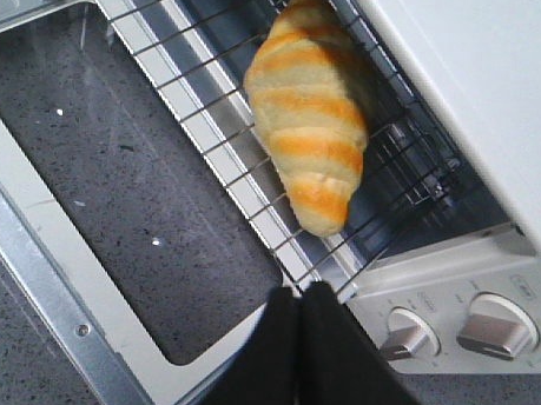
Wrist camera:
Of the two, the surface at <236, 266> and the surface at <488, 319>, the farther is the surface at <236, 266>.
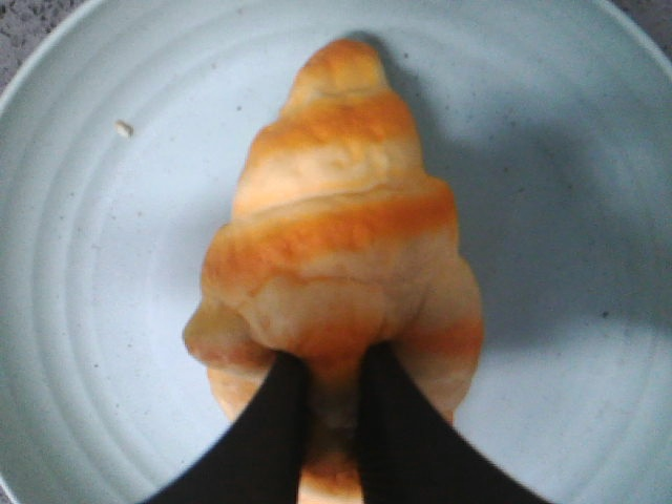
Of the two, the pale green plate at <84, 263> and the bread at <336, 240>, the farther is the pale green plate.
